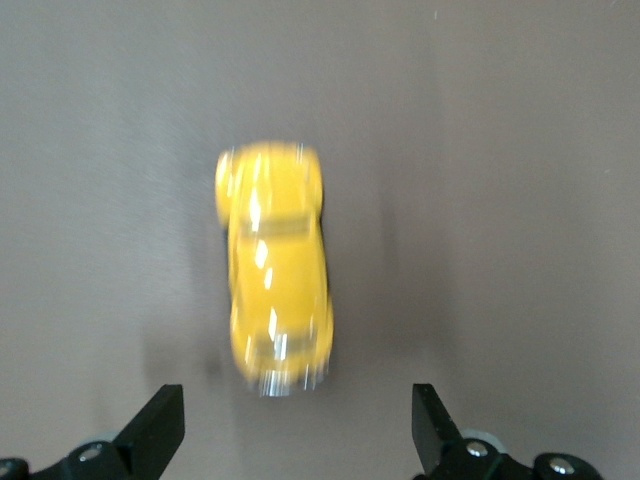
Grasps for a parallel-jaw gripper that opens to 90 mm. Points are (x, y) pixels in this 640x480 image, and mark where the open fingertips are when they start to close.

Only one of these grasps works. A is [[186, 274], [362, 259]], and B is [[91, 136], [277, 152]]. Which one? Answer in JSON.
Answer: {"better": "A", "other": "finger_hits_object"}

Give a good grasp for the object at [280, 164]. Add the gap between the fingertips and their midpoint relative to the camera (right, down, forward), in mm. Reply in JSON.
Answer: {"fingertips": [[207, 270], [343, 256]], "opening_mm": 64, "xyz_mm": [-22, 9, 182]}

